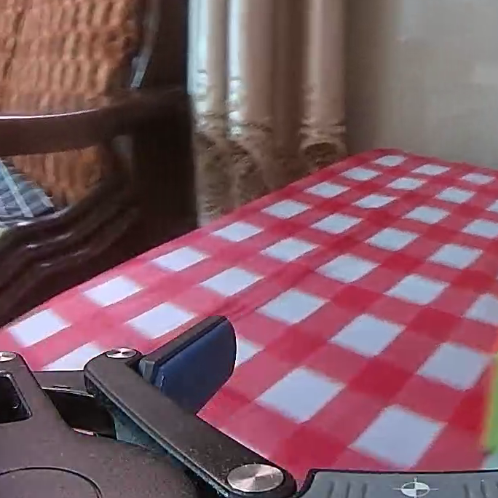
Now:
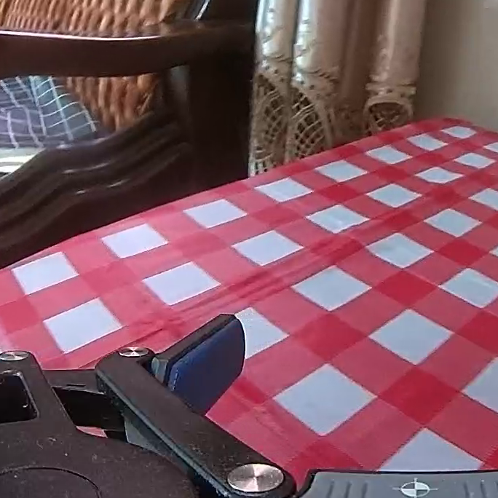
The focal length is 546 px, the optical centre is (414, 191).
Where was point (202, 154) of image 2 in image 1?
[154, 216]
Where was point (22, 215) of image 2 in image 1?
out of view
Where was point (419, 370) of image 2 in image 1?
[377, 361]
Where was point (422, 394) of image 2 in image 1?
[383, 380]
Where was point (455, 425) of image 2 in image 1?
[415, 400]
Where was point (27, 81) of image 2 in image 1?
out of view
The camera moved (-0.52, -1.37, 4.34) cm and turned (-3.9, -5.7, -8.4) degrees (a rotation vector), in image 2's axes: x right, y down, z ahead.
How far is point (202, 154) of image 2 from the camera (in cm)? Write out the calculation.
In image 1: (154, 216)
Lens distortion: too large to triangulate
Depth by eye ~ 70.8 cm
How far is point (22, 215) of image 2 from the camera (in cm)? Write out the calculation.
In image 1: out of view, so can't triangulate
Depth by eye ~ 51.0 cm
